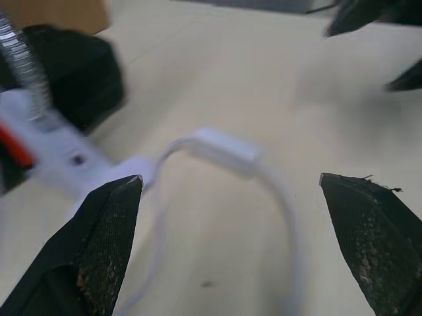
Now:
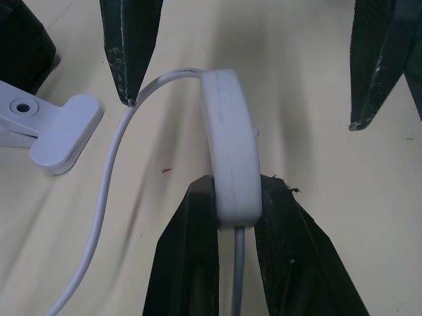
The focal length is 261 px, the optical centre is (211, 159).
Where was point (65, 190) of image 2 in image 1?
hidden
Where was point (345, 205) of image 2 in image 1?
out of view
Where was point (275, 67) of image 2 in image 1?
hidden
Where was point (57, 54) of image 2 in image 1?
[127, 97]
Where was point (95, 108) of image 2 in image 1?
[149, 176]
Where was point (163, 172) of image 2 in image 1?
[202, 286]
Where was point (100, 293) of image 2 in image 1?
out of view
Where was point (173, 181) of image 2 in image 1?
[212, 304]
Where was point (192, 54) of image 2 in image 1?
[264, 144]
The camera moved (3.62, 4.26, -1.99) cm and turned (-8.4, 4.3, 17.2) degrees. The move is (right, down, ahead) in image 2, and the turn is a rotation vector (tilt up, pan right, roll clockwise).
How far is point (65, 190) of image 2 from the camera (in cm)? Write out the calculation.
Same point in image 1: hidden, so can't triangulate
Estimated depth ≈ 18.5 cm
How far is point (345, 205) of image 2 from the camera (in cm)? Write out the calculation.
Same point in image 1: out of view, so can't triangulate
Estimated depth ≈ 14.8 cm
